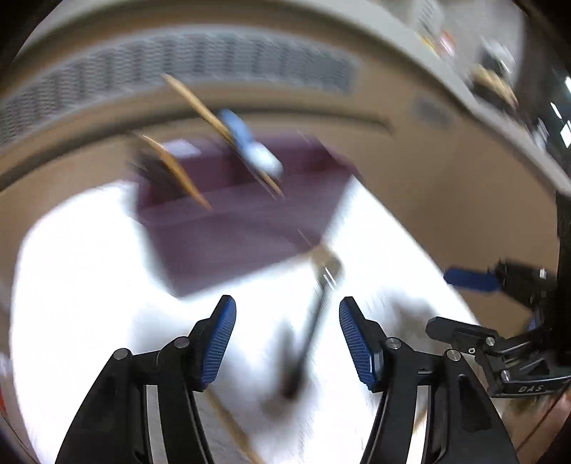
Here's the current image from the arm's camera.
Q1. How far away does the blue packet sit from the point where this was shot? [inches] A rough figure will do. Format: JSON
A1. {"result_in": null}

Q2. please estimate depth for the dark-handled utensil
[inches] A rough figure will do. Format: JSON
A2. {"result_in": 7}

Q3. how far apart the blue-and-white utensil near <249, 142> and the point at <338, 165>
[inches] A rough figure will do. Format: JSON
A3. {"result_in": 3}

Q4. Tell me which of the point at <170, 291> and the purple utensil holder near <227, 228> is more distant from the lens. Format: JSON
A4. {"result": "point at <170, 291>"}

